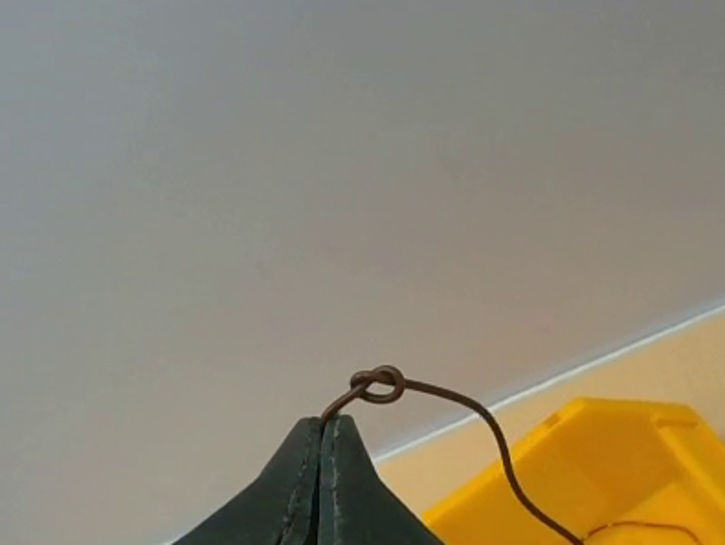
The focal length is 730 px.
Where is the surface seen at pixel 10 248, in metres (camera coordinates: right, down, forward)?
(-0.219, -0.015, 0.448)

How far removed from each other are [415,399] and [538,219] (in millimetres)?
161

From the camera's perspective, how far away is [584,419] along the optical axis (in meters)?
0.338

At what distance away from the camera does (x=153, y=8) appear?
0.355 m

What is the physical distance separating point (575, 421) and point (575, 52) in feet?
0.570

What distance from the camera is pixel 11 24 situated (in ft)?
1.199

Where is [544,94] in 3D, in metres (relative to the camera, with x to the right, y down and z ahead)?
(0.089, -0.086, 0.365)

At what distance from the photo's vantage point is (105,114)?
0.390 m

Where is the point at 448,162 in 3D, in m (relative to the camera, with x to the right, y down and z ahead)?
(0.045, -0.057, 0.392)

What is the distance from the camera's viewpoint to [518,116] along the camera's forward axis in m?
0.373

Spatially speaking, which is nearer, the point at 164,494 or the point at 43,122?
the point at 43,122

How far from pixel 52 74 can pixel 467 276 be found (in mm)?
250

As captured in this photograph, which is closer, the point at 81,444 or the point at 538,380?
the point at 538,380

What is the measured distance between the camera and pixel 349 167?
0.398 metres

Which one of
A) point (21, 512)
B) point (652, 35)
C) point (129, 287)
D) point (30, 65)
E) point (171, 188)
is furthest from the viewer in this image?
point (21, 512)

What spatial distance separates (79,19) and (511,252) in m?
0.256

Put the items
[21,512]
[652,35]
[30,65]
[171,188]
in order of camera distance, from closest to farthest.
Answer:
1. [652,35]
2. [30,65]
3. [171,188]
4. [21,512]

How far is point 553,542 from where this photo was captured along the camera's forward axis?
35.6cm

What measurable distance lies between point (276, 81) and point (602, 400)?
0.224 metres

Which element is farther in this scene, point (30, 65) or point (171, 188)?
point (171, 188)

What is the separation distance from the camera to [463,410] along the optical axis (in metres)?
0.502

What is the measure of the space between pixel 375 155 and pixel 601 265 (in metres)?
0.146

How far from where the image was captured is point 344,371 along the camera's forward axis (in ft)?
1.602
